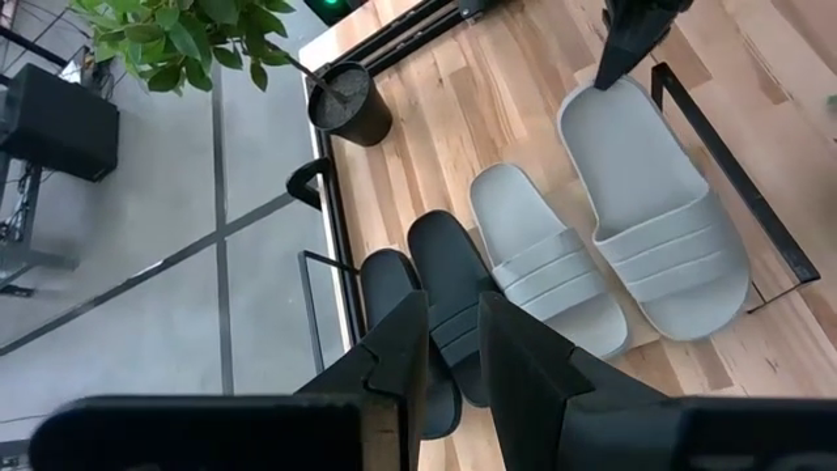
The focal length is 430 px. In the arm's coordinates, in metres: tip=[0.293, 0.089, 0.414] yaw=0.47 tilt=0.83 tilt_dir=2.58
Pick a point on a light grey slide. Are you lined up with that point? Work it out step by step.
Light grey slide: at (667, 240)
Where the gripper would land, going straight down: (626, 370)
Error right in the image ≈ 0.060 m
Error up in the image ≈ 0.100 m
Image right, in the arm's axes = (cos(yaw), sin(yaw)) = (cos(0.47), sin(0.47)) = (0.892, 0.453)
Image up, in the arm's axes = (-sin(yaw), cos(yaw)) = (-0.453, 0.892)
Move = error right × image right + error up × image up = 0.060 × (0.892, 0.453) + 0.100 × (-0.453, 0.892) = (0.008, 0.116) m
Target = tip + move = (0.293, 0.089) + (0.008, 0.116) = (0.301, 0.205) m
Length of the move = √(0.008² + 0.116²) = 0.116 m
Lined up (within 0.02 m)? 0.116 ≥ 0.02, so no
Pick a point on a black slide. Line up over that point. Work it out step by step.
Black slide: at (454, 275)
Where the gripper would land, going straight down: (626, 370)
Error right in the image ≈ -0.167 m
Error up in the image ≈ 0.112 m
Image right, in the arm's axes = (cos(yaw), sin(yaw)) = (cos(0.47), sin(0.47)) = (0.892, 0.453)
Image up, in the arm's axes = (-sin(yaw), cos(yaw)) = (-0.453, 0.892)
Move = error right × image right + error up × image up = -0.167 × (0.892, 0.453) + 0.112 × (-0.453, 0.892) = (-0.200, 0.024) m
Target = tip + move = (0.293, 0.089) + (-0.200, 0.024) = (0.093, 0.113) m
Length of the move = √((-0.200)² + 0.024²) = 0.201 m
Lined up before moving (within 0.02 m)? 0.201 ≥ 0.02, so no
